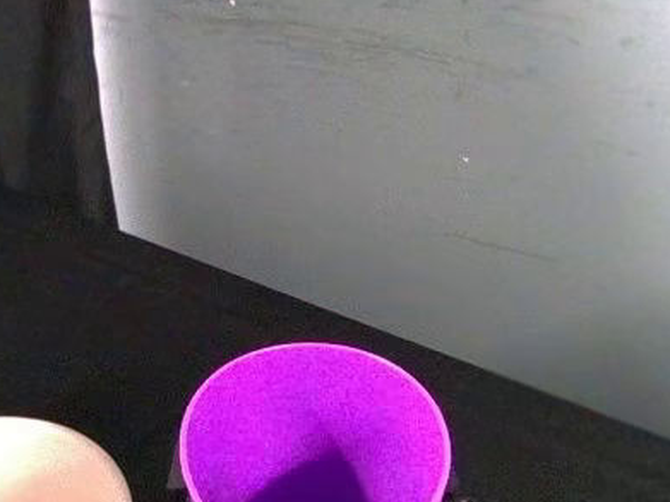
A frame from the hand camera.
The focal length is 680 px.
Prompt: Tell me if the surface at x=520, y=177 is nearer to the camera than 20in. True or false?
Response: False.

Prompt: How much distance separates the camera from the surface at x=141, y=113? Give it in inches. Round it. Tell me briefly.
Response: The surface at x=141, y=113 is at a depth of 38in.

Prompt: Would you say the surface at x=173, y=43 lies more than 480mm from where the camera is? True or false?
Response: True.

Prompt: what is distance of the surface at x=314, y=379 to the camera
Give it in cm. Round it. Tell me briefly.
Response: The depth of the surface at x=314, y=379 is 16cm.

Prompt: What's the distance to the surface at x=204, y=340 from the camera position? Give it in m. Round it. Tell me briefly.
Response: The camera sees the surface at x=204, y=340 at a depth of 0.48m.

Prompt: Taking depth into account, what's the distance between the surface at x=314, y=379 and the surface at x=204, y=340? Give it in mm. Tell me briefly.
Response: A straight line from the surface at x=314, y=379 to the surface at x=204, y=340 would be 328mm long.

